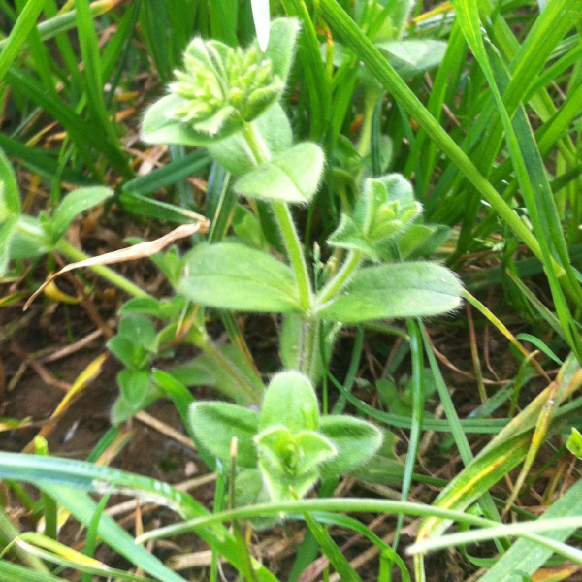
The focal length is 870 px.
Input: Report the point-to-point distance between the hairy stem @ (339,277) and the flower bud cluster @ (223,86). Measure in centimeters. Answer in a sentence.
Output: A string stretched from the hairy stem @ (339,277) to the flower bud cluster @ (223,86) would measure 3.5 cm.
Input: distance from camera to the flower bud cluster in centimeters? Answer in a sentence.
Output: Relative to the camera, the flower bud cluster sits at a depth of 12.9 cm.
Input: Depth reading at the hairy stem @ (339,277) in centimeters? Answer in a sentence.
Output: The distance from the camera to the hairy stem @ (339,277) is 14.1 cm.
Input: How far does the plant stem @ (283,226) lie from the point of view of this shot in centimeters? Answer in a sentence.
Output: The z-distance from the camera to the plant stem @ (283,226) is 14.0 cm.
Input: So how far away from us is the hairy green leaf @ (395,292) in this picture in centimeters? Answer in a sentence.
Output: From the viewpoint of this photo, the hairy green leaf @ (395,292) is 13.7 cm away.
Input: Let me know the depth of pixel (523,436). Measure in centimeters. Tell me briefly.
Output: The camera sees pixel (523,436) at a depth of 13.3 cm.
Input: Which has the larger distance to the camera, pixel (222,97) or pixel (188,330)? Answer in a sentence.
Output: Between pixel (188,330) and pixel (222,97), the one that lies farther from the camera is pixel (188,330).
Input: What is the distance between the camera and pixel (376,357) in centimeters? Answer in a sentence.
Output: The estimated depth of pixel (376,357) from the camera is 16.5 cm.
